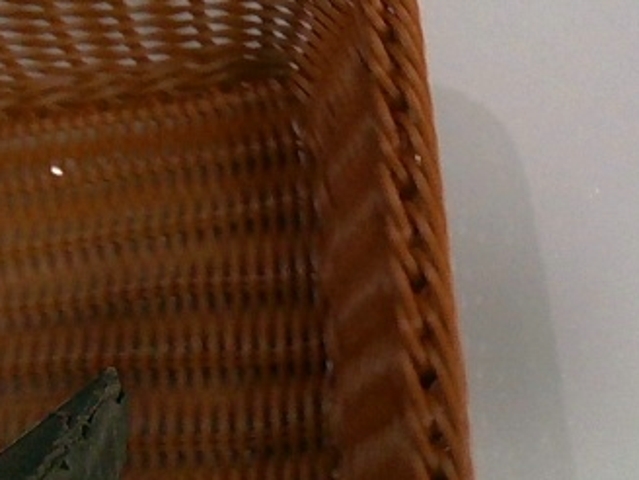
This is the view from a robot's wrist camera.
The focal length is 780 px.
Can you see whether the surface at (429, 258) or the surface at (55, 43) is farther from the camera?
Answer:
the surface at (55, 43)
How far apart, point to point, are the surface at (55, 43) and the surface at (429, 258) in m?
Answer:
0.146 m
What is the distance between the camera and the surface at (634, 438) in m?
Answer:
0.242 m
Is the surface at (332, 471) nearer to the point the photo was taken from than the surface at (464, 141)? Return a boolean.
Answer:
true
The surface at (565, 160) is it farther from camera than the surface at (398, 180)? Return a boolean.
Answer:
true
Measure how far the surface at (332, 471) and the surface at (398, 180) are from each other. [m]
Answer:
0.094 m
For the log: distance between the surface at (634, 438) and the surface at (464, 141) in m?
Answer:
0.116 m
